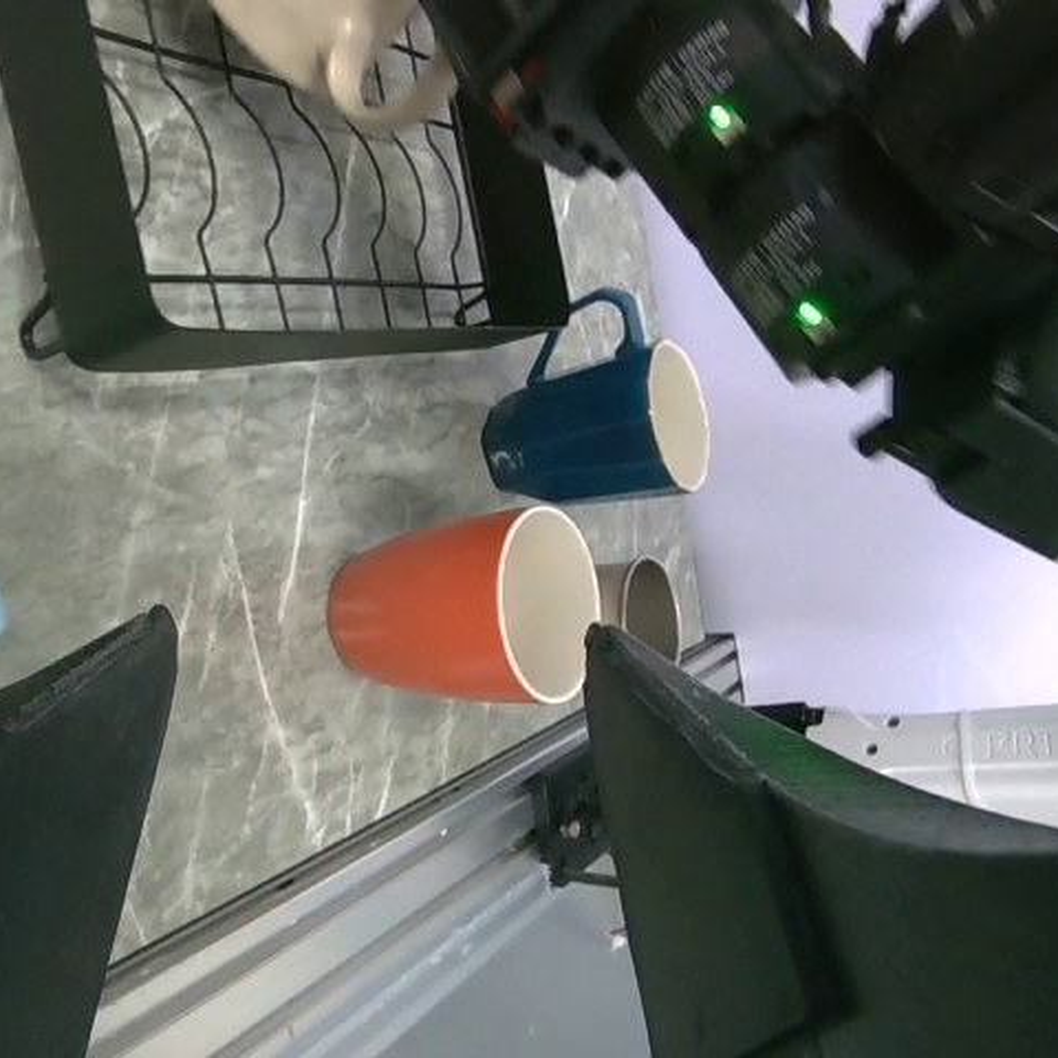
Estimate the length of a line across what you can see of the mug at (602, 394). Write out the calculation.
True size ≈ 11.3 cm
Edges: (502, 400), (698, 389)
Size in pixels = √((698 − 502)² + (400 − 389)²) = 196 px
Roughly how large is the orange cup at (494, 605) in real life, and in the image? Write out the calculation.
True size ≈ 12.2 cm
Edges: (329, 605), (598, 605)
Size in pixels = 598 − 329 = 269 px
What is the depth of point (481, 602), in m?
0.33
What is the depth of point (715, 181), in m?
0.23
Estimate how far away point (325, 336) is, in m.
0.33
